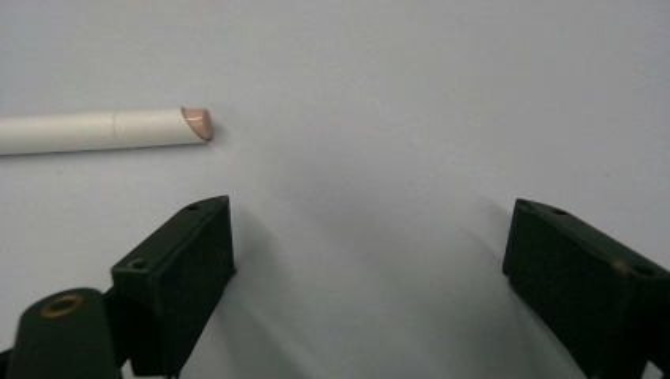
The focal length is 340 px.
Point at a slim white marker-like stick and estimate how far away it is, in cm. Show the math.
Position in the image: (122, 130)
Edge pixels: (105, 113), (107, 149)
Size in the image = sqrt((107 - 105)^2 + (149 - 113)^2) = 36 px
True size ≈ 1.2 cm
Distance from the camera = focal length * true size / size in the image = 340 * 1.2 / 36 = 11.3 cm
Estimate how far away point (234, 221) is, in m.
0.108
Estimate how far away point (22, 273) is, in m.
0.099
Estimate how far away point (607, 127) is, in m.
0.127
